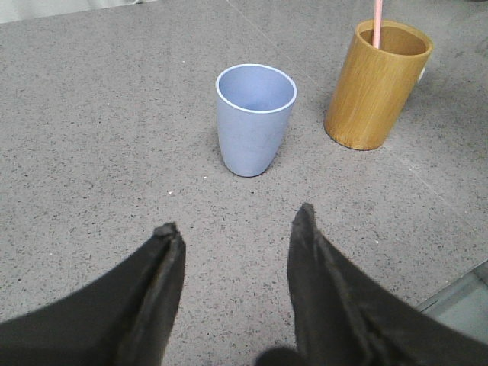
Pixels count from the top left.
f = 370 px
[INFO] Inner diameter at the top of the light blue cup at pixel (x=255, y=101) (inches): 2.9
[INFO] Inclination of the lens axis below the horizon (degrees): 50
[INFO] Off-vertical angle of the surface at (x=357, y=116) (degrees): 0
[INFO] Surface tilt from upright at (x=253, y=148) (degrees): 8
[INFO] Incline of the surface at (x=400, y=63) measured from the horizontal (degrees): 87
